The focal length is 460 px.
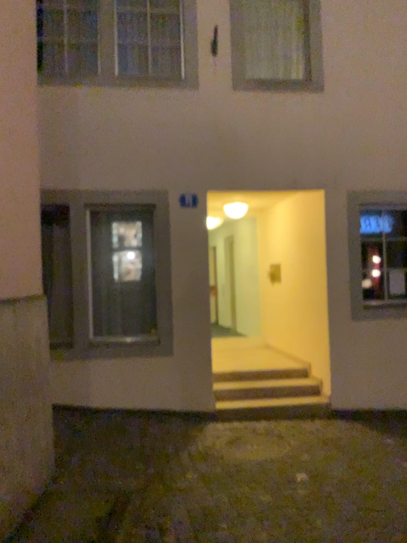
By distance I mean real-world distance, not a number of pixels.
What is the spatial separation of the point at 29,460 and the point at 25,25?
3067 mm

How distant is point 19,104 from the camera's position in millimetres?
3092

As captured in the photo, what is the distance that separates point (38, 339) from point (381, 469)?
9.74ft

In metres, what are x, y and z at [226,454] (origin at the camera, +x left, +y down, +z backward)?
(-0.22, 1.68, -4.08)

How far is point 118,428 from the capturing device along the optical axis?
4.67 metres

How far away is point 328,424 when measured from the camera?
4988 mm

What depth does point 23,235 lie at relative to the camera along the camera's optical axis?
10.3 ft

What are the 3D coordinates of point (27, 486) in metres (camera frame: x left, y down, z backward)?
(1.17, 1.47, -3.05)

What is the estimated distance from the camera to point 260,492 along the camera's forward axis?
332cm

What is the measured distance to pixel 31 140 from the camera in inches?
126

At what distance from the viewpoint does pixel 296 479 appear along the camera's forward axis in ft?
11.6

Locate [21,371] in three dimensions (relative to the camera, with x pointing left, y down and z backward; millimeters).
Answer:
(1185, 690, -2980)

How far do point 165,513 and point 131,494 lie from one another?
1.26 ft

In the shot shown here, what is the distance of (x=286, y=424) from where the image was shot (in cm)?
497

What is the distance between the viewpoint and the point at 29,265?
124 inches
